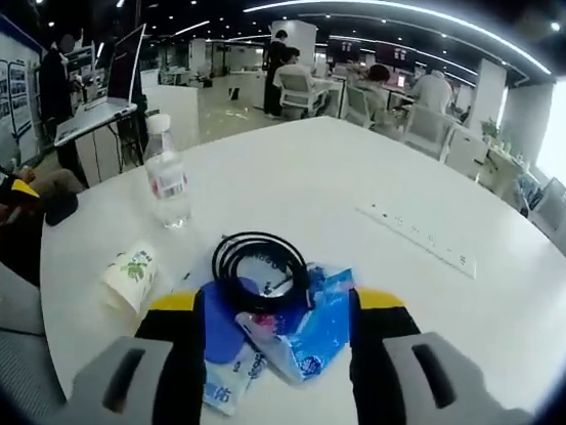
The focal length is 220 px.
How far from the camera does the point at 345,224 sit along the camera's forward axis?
0.370 meters

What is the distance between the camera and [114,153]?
45.44 inches

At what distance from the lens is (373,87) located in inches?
67.83

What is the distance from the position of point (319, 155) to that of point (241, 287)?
0.465m

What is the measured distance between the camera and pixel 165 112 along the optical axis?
1.559m

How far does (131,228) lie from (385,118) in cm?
223.6

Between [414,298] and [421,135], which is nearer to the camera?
[414,298]

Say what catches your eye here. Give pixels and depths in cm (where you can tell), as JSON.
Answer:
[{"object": "packet", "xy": [306, 332], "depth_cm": 19.2}, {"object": "bottle", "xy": [166, 178], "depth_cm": 25.7}, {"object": "white strip", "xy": [421, 240], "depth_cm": 35.0}, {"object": "coiled cable", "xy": [258, 262]}, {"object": "disc", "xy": [218, 324], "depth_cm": 20.3}, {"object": "cup", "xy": [130, 275], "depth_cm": 18.1}]

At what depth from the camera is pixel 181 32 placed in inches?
140.69

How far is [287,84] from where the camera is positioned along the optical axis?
2535 millimetres

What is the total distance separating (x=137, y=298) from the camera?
0.585 feet

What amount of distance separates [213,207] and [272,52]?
11.694 feet

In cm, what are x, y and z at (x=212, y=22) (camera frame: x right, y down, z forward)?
(-177.2, -485.7, 367.2)

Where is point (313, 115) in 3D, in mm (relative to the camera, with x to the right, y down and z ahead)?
(446, -1371, 2815)

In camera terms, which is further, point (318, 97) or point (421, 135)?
point (318, 97)

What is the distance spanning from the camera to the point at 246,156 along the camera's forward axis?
21.50 inches

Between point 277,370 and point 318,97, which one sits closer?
point 277,370

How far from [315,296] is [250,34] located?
615.3cm
